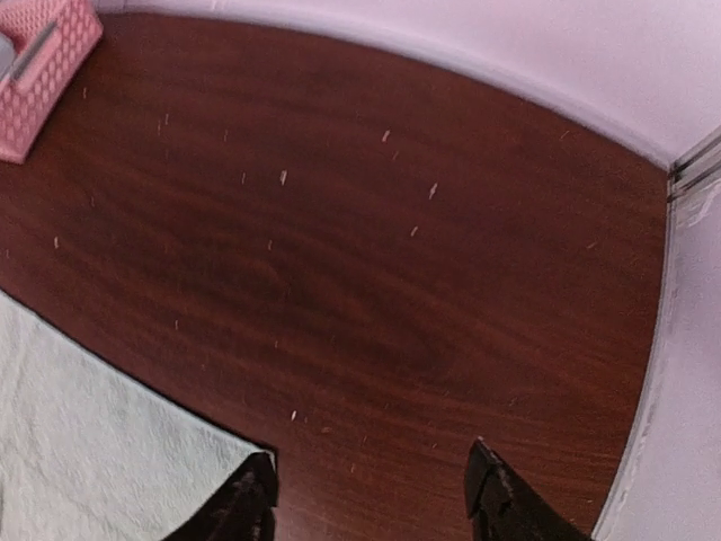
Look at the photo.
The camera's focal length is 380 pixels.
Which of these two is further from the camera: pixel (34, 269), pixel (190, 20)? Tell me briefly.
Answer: Pixel (190, 20) is more distant.
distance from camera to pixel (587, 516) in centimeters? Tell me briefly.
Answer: The depth is 21.1 centimetres.
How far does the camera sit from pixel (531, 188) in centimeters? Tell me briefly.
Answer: Looks like 27.3 centimetres.
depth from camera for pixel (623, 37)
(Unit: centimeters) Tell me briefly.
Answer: Roughly 22.8 centimetres.
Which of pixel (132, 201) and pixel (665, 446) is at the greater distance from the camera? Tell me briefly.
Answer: I think pixel (132, 201).
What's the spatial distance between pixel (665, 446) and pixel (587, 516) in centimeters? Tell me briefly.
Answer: About 7.9 centimetres.
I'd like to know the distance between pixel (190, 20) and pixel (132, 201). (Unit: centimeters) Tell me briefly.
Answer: Best guess: 22.3 centimetres.
